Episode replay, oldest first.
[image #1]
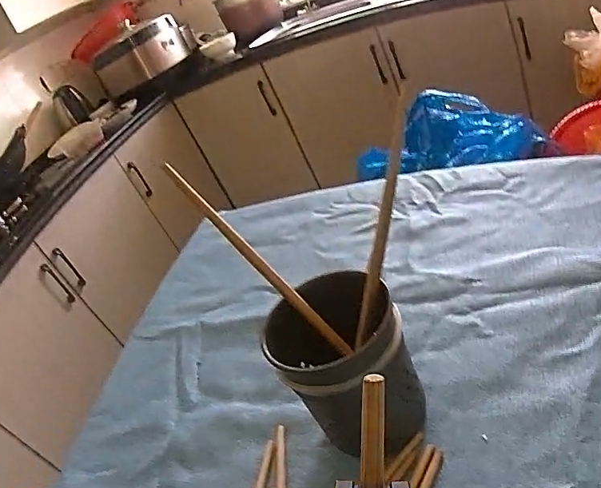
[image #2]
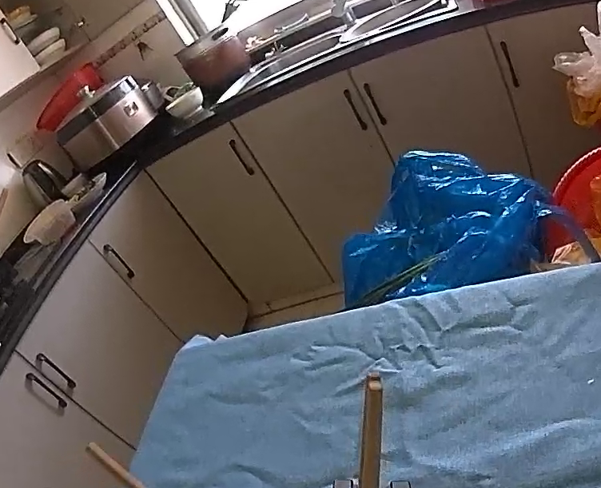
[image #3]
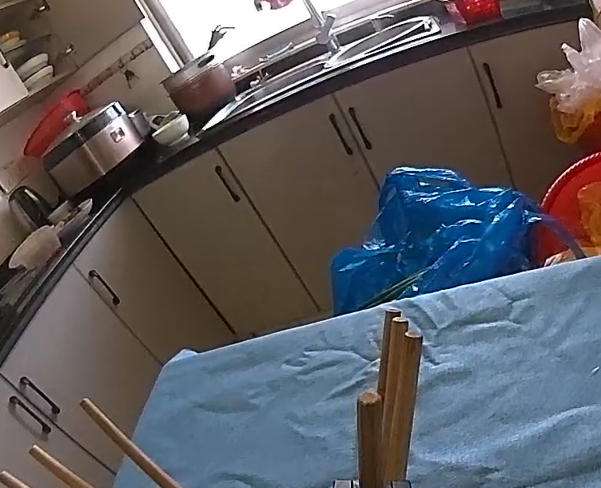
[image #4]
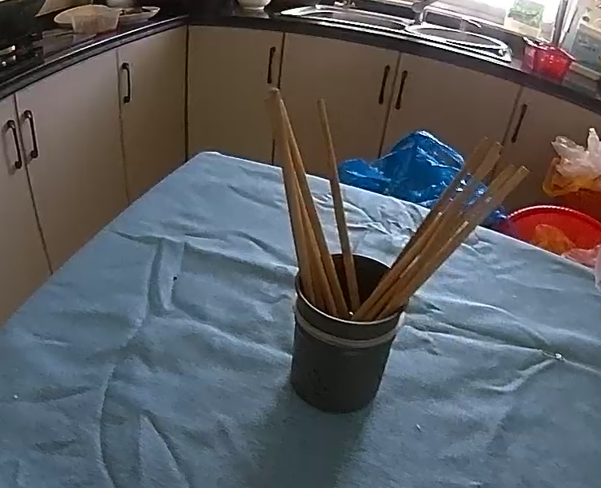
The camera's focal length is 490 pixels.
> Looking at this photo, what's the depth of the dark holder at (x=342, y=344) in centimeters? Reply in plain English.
Along the camera's viewing axis, the dark holder at (x=342, y=344) is 32.4 cm out.
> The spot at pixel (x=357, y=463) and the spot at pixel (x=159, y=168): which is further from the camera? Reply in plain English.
For the spot at pixel (x=357, y=463) versus the spot at pixel (x=159, y=168), the deeper object is the spot at pixel (x=159, y=168).
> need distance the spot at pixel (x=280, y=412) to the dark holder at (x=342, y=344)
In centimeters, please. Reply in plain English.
A string stretched from the spot at pixel (x=280, y=412) to the dark holder at (x=342, y=344) would measure 9.0 cm.
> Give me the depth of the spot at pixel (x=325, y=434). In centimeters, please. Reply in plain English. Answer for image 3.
Looking through the camera, the spot at pixel (x=325, y=434) is about 37.5 cm away.
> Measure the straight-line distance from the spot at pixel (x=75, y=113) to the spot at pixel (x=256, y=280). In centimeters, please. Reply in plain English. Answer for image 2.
Measured point to point, the spot at pixel (x=75, y=113) and the spot at pixel (x=256, y=280) are 88.1 cm apart.
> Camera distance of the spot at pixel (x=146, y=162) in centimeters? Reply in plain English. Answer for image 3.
The spot at pixel (x=146, y=162) appears at a camera distance of 157.0 cm.
